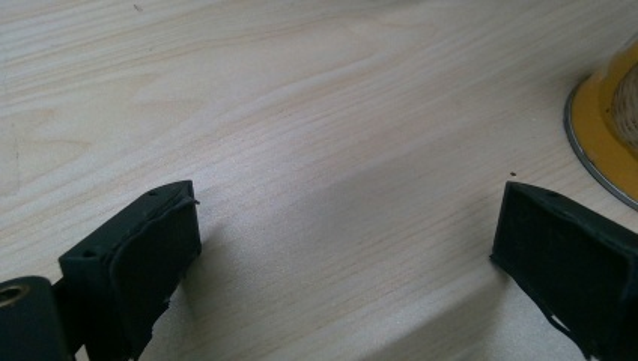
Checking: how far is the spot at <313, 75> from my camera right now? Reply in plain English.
Along the camera's viewing axis, the spot at <313, 75> is 134 mm out.

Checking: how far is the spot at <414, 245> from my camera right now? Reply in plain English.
Along the camera's viewing axis, the spot at <414, 245> is 103 mm out.

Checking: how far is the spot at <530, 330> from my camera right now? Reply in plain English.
Along the camera's viewing axis, the spot at <530, 330> is 92 mm out.

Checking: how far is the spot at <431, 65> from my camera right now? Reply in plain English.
Along the camera's viewing axis, the spot at <431, 65> is 137 mm out.

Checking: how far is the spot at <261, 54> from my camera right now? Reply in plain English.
Along the camera's viewing axis, the spot at <261, 54> is 140 mm out.

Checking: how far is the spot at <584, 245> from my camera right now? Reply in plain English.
Along the camera's viewing axis, the spot at <584, 245> is 61 mm out.

